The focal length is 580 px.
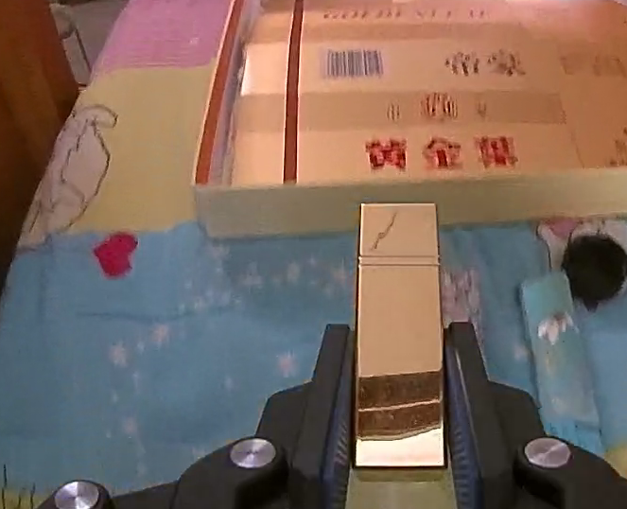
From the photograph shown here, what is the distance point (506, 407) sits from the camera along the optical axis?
0.094m

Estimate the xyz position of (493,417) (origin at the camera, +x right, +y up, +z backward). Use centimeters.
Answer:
(2.9, -2.7, -9.0)

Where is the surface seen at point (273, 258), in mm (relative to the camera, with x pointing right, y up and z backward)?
(-17, -2, -252)

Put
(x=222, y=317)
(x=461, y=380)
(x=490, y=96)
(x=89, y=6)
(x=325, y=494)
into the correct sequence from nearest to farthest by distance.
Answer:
(x=325, y=494) → (x=461, y=380) → (x=222, y=317) → (x=490, y=96) → (x=89, y=6)

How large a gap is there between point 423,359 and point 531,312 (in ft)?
0.409

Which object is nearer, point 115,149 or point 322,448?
point 322,448

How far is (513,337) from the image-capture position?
22.0cm

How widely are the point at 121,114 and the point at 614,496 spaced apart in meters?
0.312

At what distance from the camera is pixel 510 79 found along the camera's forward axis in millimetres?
309

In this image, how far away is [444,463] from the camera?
104 millimetres

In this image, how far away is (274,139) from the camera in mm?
296

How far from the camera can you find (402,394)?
0.110 metres

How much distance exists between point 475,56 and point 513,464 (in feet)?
0.964

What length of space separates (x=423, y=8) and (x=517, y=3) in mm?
71

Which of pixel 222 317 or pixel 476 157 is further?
pixel 476 157

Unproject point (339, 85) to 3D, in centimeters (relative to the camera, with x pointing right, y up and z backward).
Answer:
(1.3, 9.4, -31.6)

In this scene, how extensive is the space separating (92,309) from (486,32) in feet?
0.930

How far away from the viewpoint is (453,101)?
0.303 meters

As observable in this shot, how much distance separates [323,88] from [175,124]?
8.5cm

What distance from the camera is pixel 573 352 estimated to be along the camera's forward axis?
201mm

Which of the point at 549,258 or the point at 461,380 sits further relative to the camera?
the point at 549,258

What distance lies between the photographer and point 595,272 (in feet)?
0.742

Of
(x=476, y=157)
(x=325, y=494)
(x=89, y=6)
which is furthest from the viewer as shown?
(x=89, y=6)
